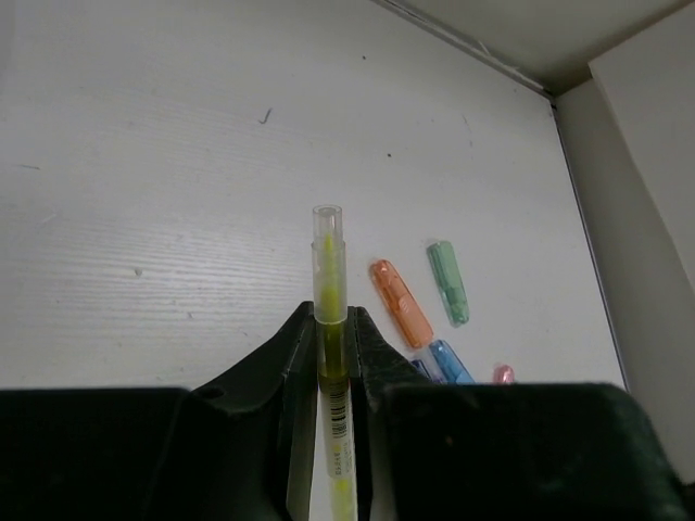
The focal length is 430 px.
Q: Which is nearer in depth, the spot at pixel (324, 103) or the spot at pixel (118, 368)? Answer in a sentence.
A: Of the spot at pixel (324, 103) and the spot at pixel (118, 368), the shallower in depth is the spot at pixel (118, 368).
Q: Nearer to camera: the spot at pixel (41, 428), or the spot at pixel (310, 165)? Answer in a sentence.
A: Depth-wise, of the spot at pixel (41, 428) and the spot at pixel (310, 165), the nearer is the spot at pixel (41, 428).
Q: Seen from the camera, which is farther off, the spot at pixel (569, 97) or the spot at pixel (637, 149)? Answer in a sentence.
A: Measured from the camera, the farther of the spot at pixel (569, 97) and the spot at pixel (637, 149) is the spot at pixel (569, 97).
Q: Distance between the spot at pixel (203, 359) and the spot at pixel (569, 97) please
I need it in inches. Answer in a sentence.
A: The actual distance between the spot at pixel (203, 359) and the spot at pixel (569, 97) is close to 30.4 inches.
Q: Tell me the distance from the viewpoint to the spot at pixel (203, 359). I need it in inches. Answer in a sentence.
A: The spot at pixel (203, 359) sits 10.6 inches from the camera.
